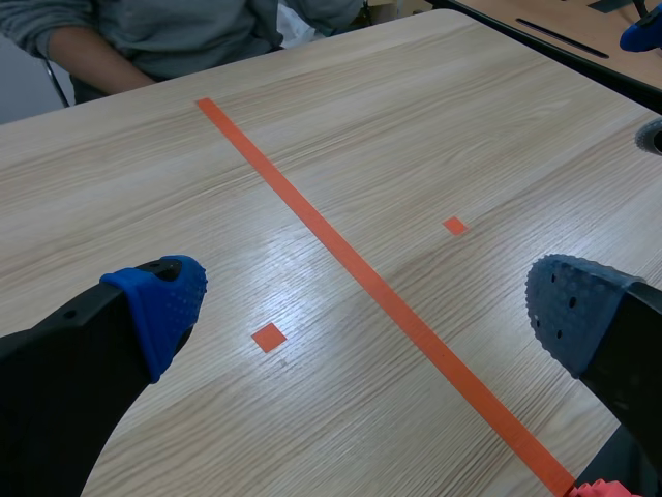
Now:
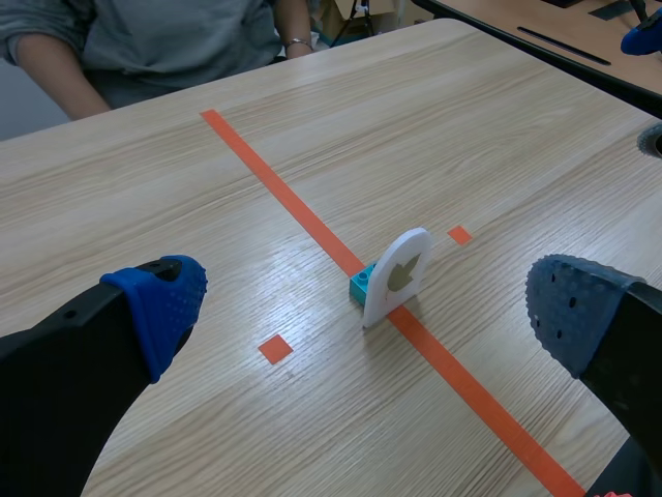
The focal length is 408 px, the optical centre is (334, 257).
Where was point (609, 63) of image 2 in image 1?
[608, 56]
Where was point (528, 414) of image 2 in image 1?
[520, 403]
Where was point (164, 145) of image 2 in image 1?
[159, 133]
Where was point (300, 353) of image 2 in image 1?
[293, 342]
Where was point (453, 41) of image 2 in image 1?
[452, 32]
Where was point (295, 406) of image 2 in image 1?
[288, 394]
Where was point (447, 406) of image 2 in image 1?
[439, 395]
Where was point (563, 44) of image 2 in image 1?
[561, 36]
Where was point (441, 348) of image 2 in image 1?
[434, 338]
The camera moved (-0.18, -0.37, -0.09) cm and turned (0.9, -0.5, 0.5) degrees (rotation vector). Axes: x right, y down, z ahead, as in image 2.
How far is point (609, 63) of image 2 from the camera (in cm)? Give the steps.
Match in image 1: (608, 56)
Lens distortion: small
With the camera's turn undone = (608, 56) rotated by (-0.9, 0.5, -0.5) degrees = (609, 60)
Disparity in y = 60 - 63 = -3 px, too small to triangulate
Depth by eye ≈ 68.8 cm
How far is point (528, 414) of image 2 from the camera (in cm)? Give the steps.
Match in image 1: (520, 403)
Lens distortion: small
With the camera's turn undone = (520, 403) rotated by (-0.9, 0.5, -0.5) degrees = (527, 409)
Disparity in y = 409 - 414 = -5 px, too small to triangulate
Depth by eye ≈ 29.9 cm
